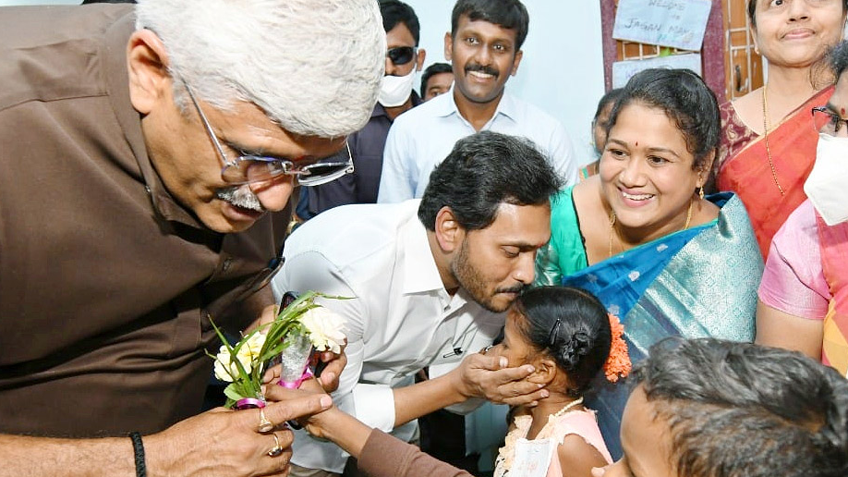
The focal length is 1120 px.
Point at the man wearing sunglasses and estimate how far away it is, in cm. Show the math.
Location: (381, 119)
Endpoints: (338, 205), (414, 10)
Size in the image = sqrt((414 - 338)^2 + (205 - 10)^2) = 209 px
True size: about 46.3 cm
Depth = focal length * true size / size in the image = 1120 * 46.3 / 209 = 248.1 cm
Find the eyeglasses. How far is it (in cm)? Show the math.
Location: (272, 165)
Endpoints: (211, 140), (348, 173)
Size in the image = sqrt((348 - 211)^2 + (173 - 140)^2) = 141 px
True size: about 12.0 cm
Depth = focal length * true size / size in the image = 1120 * 12.0 / 141 = 95.3 cm
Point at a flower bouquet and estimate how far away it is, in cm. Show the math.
Location: (275, 345)
Endpoints: (223, 391), (342, 298)
Size in the image = sqrt((342 - 223)^2 + (391 - 298)^2) = 151 px
True size: about 14.8 cm
Depth = focal length * true size / size in the image = 1120 * 14.8 / 151 = 109.8 cm
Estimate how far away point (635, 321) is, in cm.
150.1
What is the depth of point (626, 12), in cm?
280.3
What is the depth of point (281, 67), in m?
0.883
